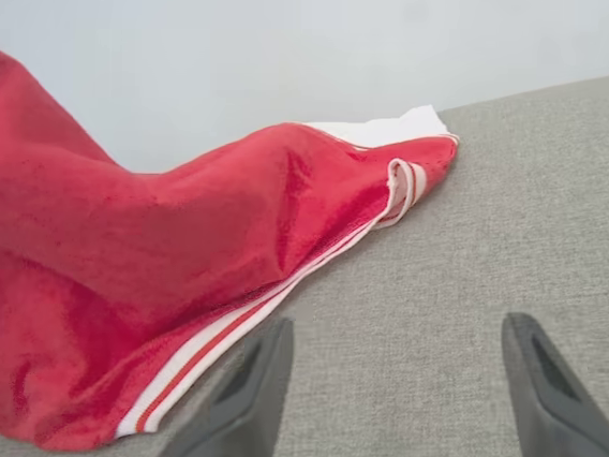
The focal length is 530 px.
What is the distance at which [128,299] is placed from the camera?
0.231 m

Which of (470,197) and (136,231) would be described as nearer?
(136,231)

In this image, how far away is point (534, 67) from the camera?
540mm

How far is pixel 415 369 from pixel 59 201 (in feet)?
0.441

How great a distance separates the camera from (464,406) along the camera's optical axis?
164 millimetres

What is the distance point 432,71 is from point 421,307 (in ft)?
1.373

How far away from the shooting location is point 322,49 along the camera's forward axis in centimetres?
59.3

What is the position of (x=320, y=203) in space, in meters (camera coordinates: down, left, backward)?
(-0.012, -0.009, -0.272)

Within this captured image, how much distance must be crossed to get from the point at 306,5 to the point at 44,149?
0.427m

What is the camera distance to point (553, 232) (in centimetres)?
22.1

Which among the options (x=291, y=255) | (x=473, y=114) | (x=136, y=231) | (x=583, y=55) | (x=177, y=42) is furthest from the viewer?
(x=177, y=42)

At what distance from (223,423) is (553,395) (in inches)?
2.15

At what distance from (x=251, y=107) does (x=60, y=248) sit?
0.461m

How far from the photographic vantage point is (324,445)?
0.174 meters

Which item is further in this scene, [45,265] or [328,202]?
[328,202]

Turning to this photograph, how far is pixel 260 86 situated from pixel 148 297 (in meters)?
0.438

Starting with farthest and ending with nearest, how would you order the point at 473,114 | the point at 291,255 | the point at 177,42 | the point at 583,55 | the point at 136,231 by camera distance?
the point at 177,42
the point at 583,55
the point at 473,114
the point at 291,255
the point at 136,231

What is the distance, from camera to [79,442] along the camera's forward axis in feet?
0.706

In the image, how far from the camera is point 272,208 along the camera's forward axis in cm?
25.5

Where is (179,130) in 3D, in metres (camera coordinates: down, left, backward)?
(-0.109, 0.138, -0.680)

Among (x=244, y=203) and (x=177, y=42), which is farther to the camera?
(x=177, y=42)

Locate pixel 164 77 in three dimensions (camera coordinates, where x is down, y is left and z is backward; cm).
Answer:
(-16.0, 14.6, -65.4)

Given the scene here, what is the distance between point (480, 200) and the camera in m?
0.265
